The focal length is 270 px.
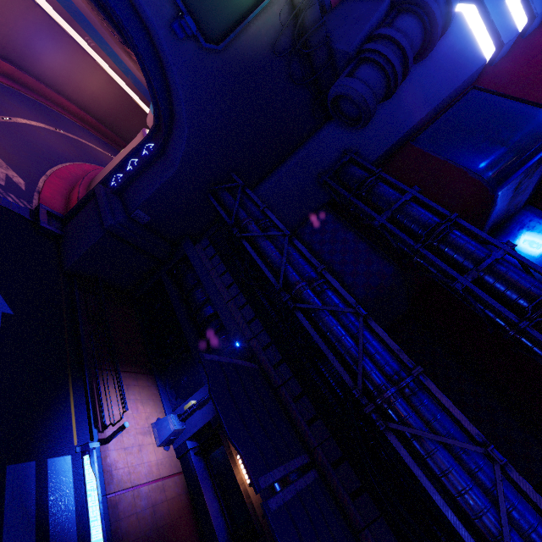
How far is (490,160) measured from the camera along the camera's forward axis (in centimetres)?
1578

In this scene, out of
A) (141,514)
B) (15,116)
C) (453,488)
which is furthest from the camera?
(15,116)

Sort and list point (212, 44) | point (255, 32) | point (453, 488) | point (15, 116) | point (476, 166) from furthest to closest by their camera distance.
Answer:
point (15, 116) > point (476, 166) > point (255, 32) > point (212, 44) > point (453, 488)

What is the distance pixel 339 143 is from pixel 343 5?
699 cm

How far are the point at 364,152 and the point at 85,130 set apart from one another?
132 feet

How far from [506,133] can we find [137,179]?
72.4 feet

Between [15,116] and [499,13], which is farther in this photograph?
[15,116]

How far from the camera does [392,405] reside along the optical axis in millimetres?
8469

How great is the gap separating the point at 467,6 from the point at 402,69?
30.7 ft

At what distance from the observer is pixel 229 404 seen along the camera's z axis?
26.5 ft

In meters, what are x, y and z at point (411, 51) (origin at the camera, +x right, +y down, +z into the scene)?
(6.84, -10.72, 13.22)

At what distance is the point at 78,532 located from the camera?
316 inches

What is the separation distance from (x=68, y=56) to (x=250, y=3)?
34.4 meters

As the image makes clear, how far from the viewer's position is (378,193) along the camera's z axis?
51.6 feet

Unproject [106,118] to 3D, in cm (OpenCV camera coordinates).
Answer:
(-2600, -2413, 4278)

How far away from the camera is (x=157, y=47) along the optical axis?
12.4 metres

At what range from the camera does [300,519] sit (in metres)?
6.91

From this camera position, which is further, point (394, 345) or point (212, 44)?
point (212, 44)

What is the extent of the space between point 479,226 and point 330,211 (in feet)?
32.1

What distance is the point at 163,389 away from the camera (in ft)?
47.8

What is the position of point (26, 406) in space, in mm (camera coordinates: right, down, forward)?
(-8304, 4620, 9211)

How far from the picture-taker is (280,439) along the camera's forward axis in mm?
8938

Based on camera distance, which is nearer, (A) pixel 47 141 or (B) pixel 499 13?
(B) pixel 499 13
